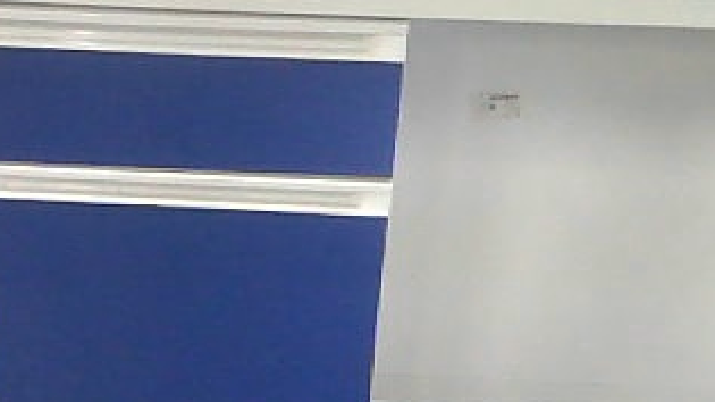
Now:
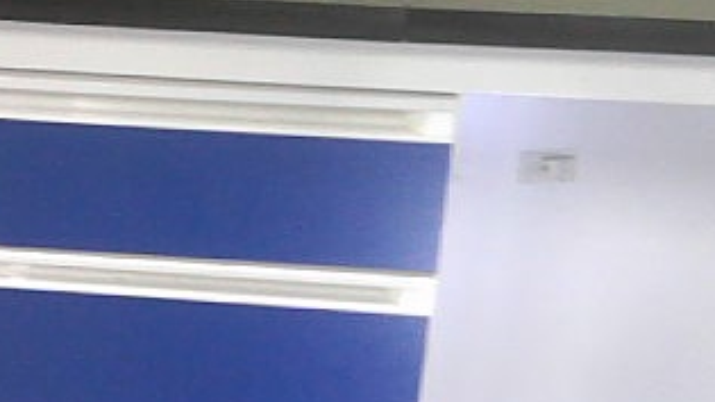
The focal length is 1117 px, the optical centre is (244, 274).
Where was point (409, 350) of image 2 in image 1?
[370, 249]
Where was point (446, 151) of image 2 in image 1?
[399, 69]
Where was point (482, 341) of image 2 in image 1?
[441, 268]
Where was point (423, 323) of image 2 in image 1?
[382, 223]
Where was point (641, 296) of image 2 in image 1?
[581, 223]
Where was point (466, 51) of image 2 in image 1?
out of view
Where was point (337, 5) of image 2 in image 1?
out of view
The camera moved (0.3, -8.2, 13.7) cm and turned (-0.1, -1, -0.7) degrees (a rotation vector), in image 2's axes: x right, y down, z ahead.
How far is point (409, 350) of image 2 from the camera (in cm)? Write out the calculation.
Match in image 1: (370, 249)
Lens distortion: small
Corrected for the turn = (370, 249) rotated by (0.1, 1, 0.7) degrees = (390, 249)
Shift in y = 249 - 350 = -101 px
Pixels from centre = 249 - 274 = -25 px
Depth = (focal length × move down - pixels from centre × move ahead) / shift = (1117 × (-8.2) - (-25) × 13.7) / (-101) = (-9159.4 - (-342.5)) / (-101) = -8816.9 / (-101) = 87.3 cm
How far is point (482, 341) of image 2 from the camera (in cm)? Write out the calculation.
Match in image 1: (441, 268)
Lens distortion: small
Corrected for the turn = (441, 268) rotated by (0.1, 1, 0.7) degrees = (461, 269)
Shift in y = 269 - 341 = -72 px
Pixels from centre = 269 - 274 = -5 px
Depth = (focal length × move down - pixels from centre × move ahead) / shift = (1117 × (-8.2) - (-5) × 13.7) / (-72) = (-9159.4 - (-68.5)) / (-72) = -9090.9 / (-72) = 126.3 cm
